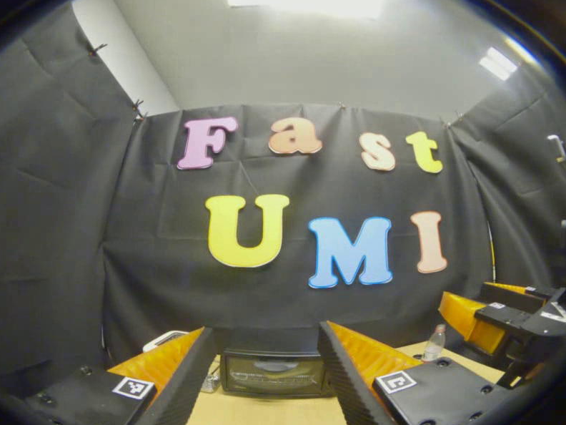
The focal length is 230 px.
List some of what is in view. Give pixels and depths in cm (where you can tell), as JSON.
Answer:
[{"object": "bottle", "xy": [432, 343], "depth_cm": 45.7}, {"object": "electric oven", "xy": [276, 372], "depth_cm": 46.2}, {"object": "white toaster", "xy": [164, 339]}]

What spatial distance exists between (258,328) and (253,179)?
2.385 ft

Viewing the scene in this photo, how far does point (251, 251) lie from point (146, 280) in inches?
18.45

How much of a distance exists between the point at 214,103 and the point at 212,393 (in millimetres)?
3415

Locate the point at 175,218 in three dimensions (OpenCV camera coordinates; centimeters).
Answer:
(-47.2, 2.7, 92.7)

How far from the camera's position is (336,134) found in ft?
3.873

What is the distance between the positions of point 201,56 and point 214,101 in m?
0.808

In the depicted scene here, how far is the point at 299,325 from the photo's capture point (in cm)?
77.5

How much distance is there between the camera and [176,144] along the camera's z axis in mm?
1140

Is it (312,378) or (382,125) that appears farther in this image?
(382,125)

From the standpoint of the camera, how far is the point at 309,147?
3.707ft

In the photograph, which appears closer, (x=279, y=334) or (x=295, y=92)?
(x=279, y=334)

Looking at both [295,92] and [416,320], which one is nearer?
[416,320]

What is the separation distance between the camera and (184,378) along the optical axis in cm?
6.8

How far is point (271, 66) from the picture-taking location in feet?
7.303

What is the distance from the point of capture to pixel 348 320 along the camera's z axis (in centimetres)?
78.6

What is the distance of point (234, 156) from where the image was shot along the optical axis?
1.103m

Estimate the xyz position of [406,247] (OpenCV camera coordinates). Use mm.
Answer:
(559, 169, 905)
